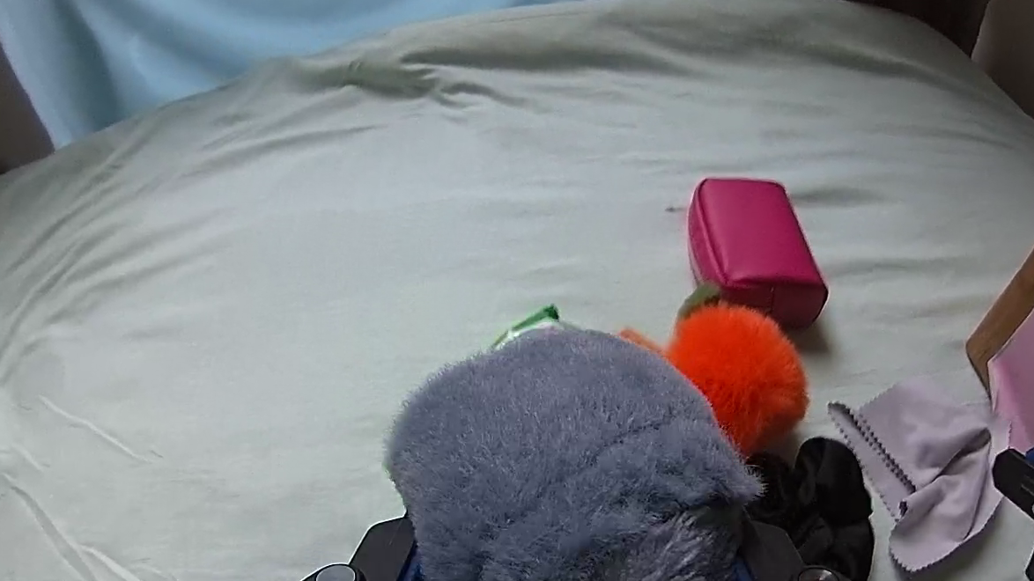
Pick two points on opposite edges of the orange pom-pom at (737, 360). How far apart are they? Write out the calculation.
Actual size ≈ 7.0 cm
Edge pixels: (698, 309), (791, 430)
Size in the image = √((791 - 698)² + (430 - 309)²) = 153 px
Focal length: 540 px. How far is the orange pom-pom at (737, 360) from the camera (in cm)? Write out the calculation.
Depth = focal length × actual size / size in the image = 540 × 7.0 / 153 = 24.7 cm
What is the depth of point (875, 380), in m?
0.287
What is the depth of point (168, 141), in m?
0.447
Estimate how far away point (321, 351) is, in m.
0.292
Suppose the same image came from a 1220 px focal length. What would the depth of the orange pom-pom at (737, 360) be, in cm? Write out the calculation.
Depth = focal length × actual size / size in the image = 1220 × 7.0 / 153 = 55.8 cm
